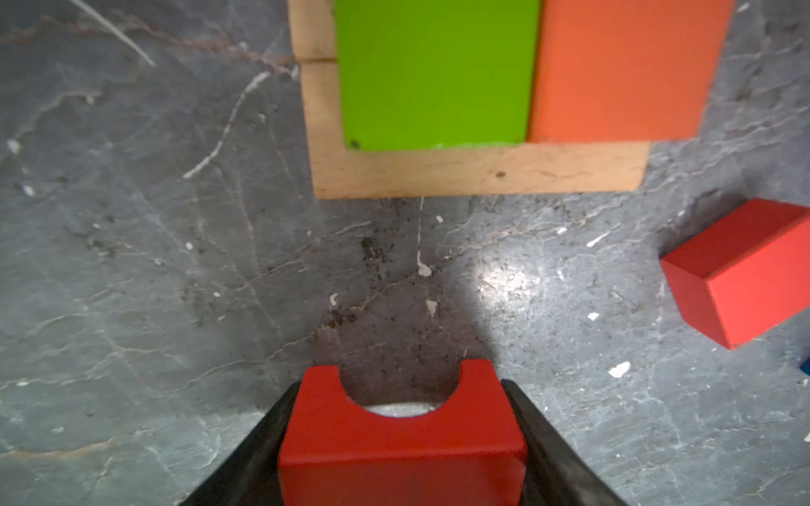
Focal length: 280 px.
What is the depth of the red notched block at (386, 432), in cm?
7.3
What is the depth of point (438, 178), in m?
0.06
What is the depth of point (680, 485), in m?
0.13
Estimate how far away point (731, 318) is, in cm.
8.0
